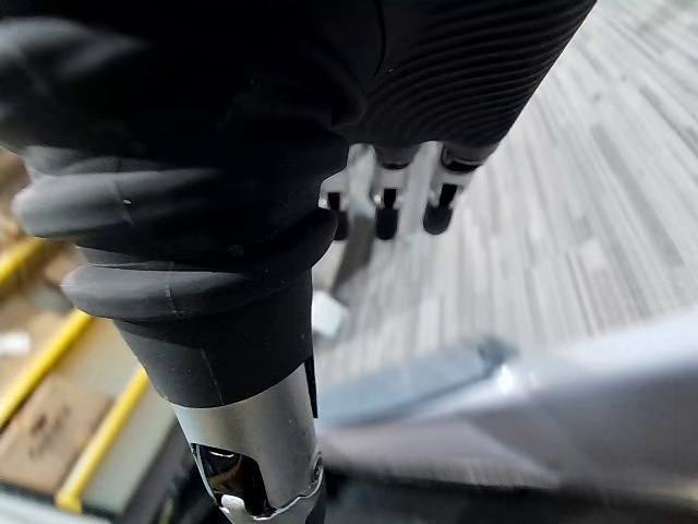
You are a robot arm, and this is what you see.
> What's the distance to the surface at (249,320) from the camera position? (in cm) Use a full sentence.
The estimated depth of the surface at (249,320) from the camera is 7.4 cm.
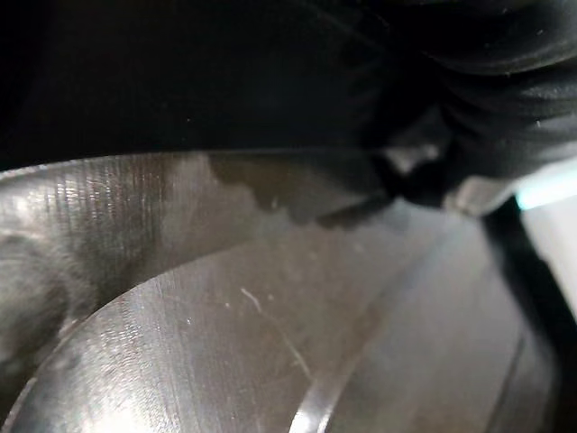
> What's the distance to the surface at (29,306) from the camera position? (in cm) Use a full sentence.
The estimated depth of the surface at (29,306) from the camera is 3.7 cm.
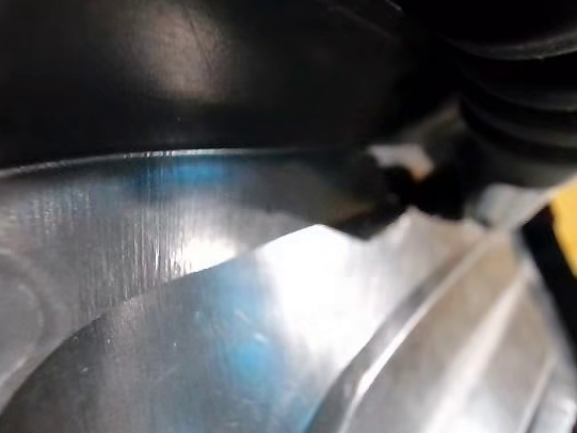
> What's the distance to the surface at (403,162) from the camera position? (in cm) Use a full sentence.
The estimated depth of the surface at (403,162) from the camera is 12.9 cm.
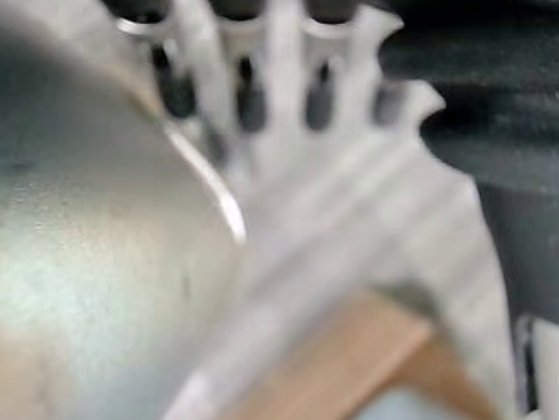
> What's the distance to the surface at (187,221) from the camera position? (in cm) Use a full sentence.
The estimated depth of the surface at (187,221) from the camera is 7.1 cm.
